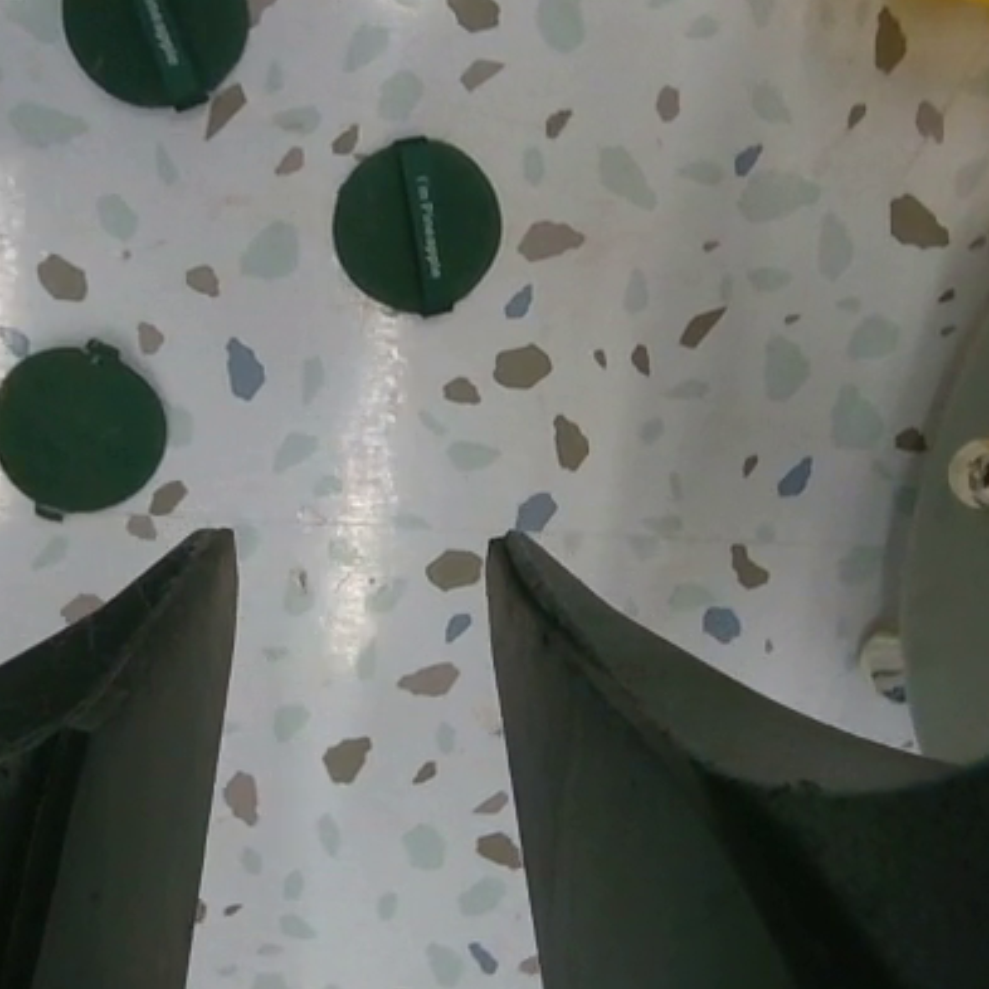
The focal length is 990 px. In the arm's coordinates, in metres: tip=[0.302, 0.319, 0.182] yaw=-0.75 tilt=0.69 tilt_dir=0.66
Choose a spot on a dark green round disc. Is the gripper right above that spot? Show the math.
Dark green round disc: at (76, 421)
Spot straight below the gripper: (294, 382)
Offset right in the image ≈ -0.067 m
Offset up in the image ≈ -0.010 m
Image right, in the arm's axes = (cos(yaw), sin(yaw)) = (cos(-0.75), sin(-0.75)) = (0.732, -0.682)
Image up, in the arm's axes = (-sin(yaw), cos(yaw)) = (0.682, 0.732)
Move = offset right × image right + offset up × image up = -0.067 × (0.732, -0.682) + (-0.010) × (0.682, 0.732) = (-0.056, 0.038) m
Target = tip + move = (0.302, 0.319) + (-0.056, 0.038) = (0.246, 0.357) m
Distance to move = √((-0.056)² + 0.038²) = 0.068 m
Lined up (within 0.02 m)? 0.068 ≥ 0.02, so no
